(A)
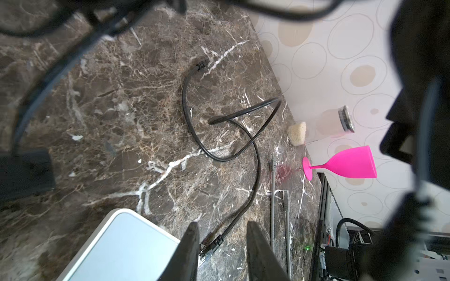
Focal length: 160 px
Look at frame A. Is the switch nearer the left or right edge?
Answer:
left
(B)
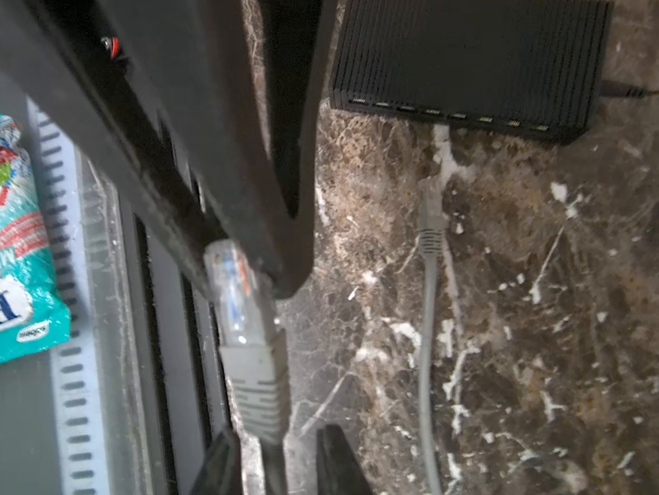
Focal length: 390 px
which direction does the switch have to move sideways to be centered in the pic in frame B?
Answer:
left
